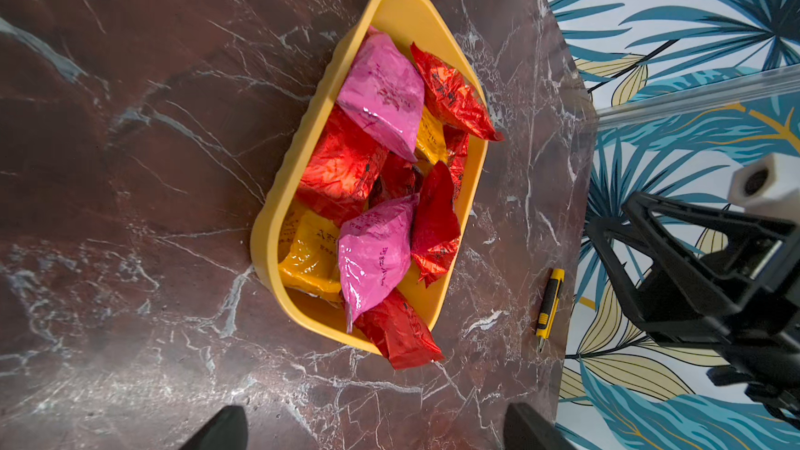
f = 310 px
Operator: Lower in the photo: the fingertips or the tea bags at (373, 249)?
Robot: the fingertips
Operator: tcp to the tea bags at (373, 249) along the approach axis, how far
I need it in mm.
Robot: 103
